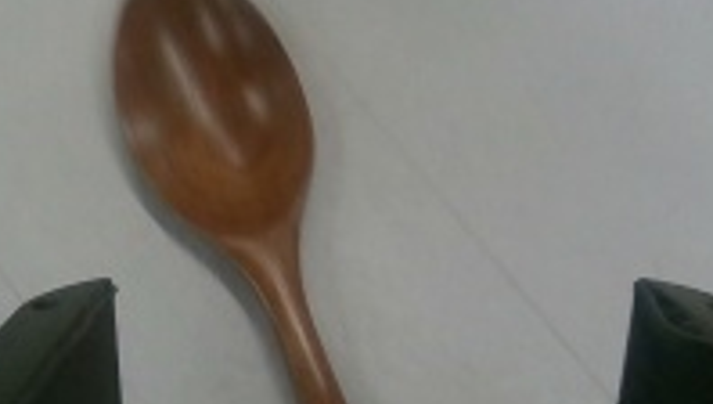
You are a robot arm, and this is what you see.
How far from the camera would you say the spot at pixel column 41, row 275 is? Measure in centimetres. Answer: 17.9 centimetres.
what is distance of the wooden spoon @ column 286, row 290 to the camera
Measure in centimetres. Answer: 18.0 centimetres.
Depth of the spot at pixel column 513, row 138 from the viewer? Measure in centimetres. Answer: 20.3 centimetres.
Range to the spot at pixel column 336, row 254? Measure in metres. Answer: 0.188 metres.
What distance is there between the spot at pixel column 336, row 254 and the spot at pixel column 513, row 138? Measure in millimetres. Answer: 54 millimetres.
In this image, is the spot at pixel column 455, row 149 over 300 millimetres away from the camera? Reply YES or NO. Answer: NO.
